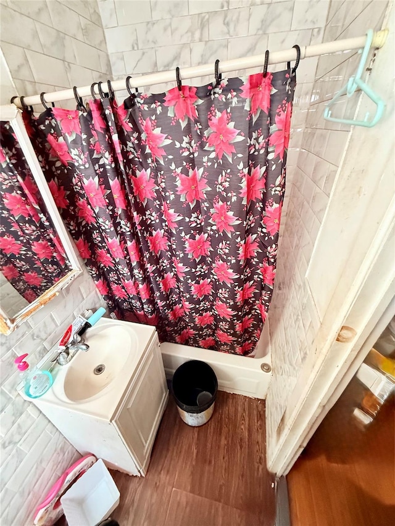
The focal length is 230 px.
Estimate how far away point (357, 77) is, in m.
0.533
